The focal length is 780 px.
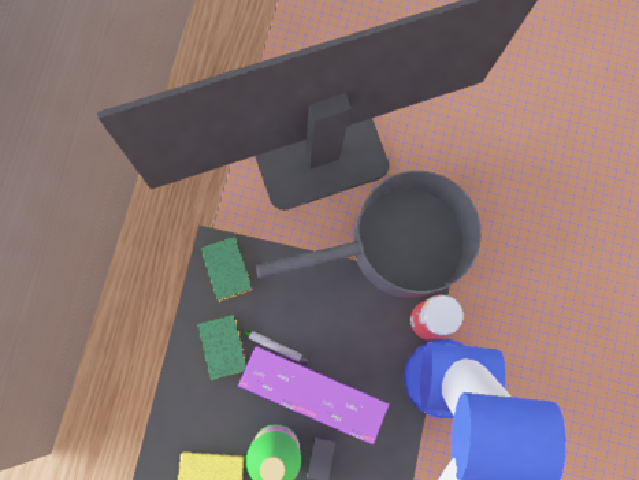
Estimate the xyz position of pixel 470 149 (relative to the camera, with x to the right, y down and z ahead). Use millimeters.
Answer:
(270, -162, 1393)

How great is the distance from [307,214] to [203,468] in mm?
450

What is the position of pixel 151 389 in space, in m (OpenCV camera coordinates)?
(-0.442, 0.392, 2.086)

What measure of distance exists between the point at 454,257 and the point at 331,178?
0.255m

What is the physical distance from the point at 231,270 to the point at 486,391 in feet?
1.672

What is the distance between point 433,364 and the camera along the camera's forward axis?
1.128m

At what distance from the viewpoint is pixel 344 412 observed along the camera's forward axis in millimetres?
1024

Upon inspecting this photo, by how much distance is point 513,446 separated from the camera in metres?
0.857

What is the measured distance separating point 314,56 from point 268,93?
0.319ft

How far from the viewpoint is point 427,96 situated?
4.170 ft

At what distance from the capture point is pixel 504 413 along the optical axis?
2.861 feet

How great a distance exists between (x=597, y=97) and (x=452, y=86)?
1.090 feet

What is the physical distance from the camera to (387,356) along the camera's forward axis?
1.326 meters

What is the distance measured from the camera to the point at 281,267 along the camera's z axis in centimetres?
120.4

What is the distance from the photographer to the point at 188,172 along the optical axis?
1.230 meters

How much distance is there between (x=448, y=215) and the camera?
4.483ft

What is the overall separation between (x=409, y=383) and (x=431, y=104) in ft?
1.633

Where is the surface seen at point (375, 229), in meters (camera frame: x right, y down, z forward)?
(0.098, -0.019, 1.357)
